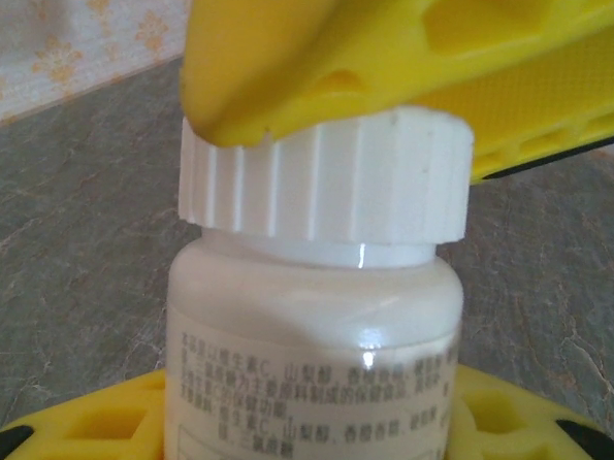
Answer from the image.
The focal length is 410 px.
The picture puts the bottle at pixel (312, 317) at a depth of 2.1 inches.
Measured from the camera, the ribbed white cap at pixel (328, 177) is 2.1 inches away.
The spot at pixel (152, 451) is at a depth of 2.4 inches.
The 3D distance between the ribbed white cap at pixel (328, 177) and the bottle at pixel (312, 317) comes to 0.7 inches.
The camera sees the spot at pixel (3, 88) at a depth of 15.8 inches.
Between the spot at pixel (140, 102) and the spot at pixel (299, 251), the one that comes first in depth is the spot at pixel (299, 251).
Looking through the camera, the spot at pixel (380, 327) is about 2.1 inches away.
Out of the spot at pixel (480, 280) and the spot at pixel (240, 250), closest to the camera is the spot at pixel (240, 250).
